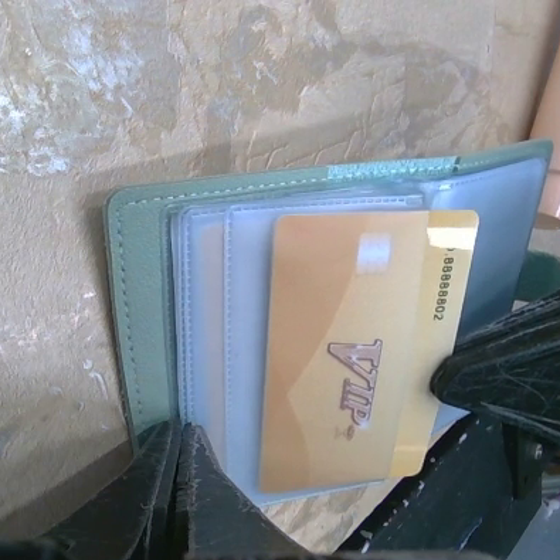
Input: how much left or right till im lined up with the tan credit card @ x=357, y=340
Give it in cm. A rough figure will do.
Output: 5 centimeters right.
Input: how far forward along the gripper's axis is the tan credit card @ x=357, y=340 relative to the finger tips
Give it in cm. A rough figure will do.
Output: Around 2 centimeters.
